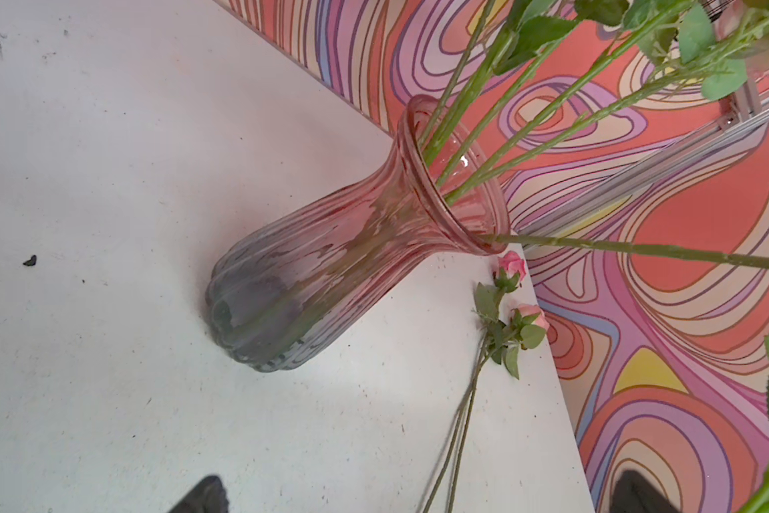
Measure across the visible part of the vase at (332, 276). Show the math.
True size ≈ 22.1 cm
Opposite edges: (234, 358), (479, 156)
Size in the image = sqrt((479 - 234)^2 + (358 - 156)^2) = 318 px
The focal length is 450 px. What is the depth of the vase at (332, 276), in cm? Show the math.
Distance from the camera = focal length * true size / size in the image = 450 * 22.1 / 318 = 31.3 cm
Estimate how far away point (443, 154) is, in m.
0.292
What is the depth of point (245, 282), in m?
0.310
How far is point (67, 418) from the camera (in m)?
0.251
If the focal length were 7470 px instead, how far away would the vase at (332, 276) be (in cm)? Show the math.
Distance from the camera = focal length * true size / size in the image = 7470 * 22.1 / 318 = 519.1 cm
